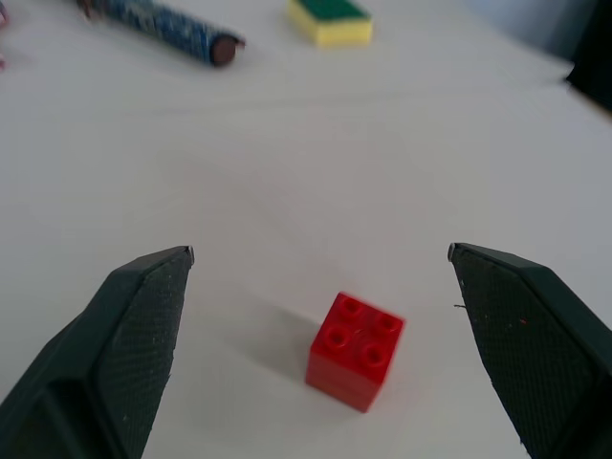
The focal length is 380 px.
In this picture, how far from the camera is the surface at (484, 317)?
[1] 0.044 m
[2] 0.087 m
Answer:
2
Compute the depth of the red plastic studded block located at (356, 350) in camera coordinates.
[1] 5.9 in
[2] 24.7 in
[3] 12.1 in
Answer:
1
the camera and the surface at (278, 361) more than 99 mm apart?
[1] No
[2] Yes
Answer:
2
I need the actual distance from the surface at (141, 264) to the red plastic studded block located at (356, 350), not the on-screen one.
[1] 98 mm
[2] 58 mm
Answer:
1
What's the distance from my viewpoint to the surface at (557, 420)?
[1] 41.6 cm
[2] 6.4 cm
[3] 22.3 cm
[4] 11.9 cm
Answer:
2
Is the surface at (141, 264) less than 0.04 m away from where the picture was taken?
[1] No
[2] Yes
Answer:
1
